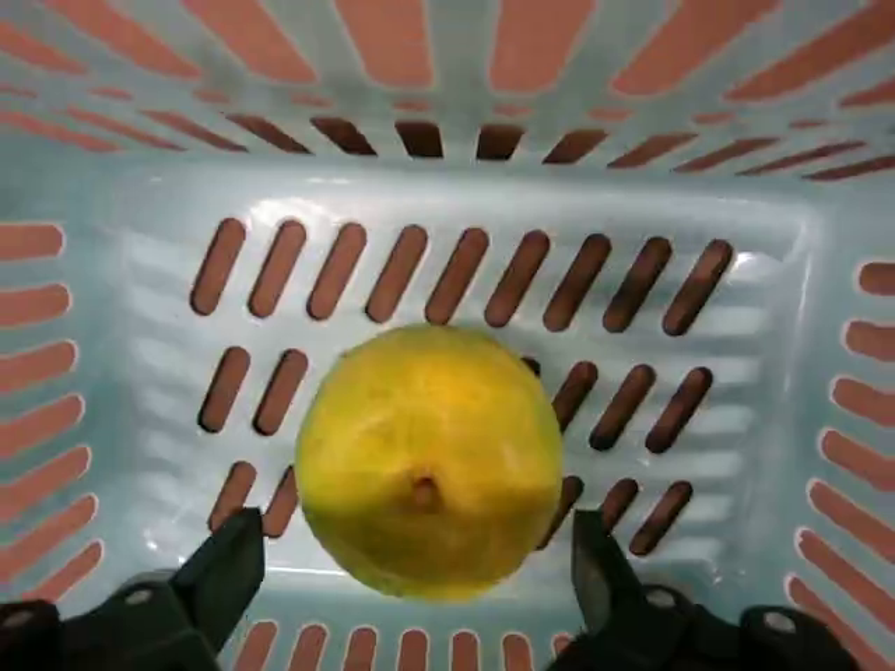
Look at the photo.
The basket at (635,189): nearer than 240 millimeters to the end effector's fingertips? yes
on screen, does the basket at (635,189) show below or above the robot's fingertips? above
